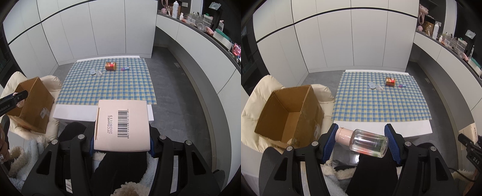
Looking through the camera, the checked cloth @ (x=376, y=102) is about 530mm away.
The camera is separated from the open brown cardboard box @ (x=289, y=114) by 511mm.
From the look of it, the pink cap @ (x=344, y=136) is 99mm from the camera.
The spot at (x=289, y=138) is at a depth of 407mm.
Of the spot at (x=362, y=37) and the spot at (x=388, y=68), the one in front from the camera's view is the spot at (x=362, y=37).
Measured point to point, the checked cloth @ (x=376, y=102) and the open brown cardboard box @ (x=289, y=114) are 604mm apart.
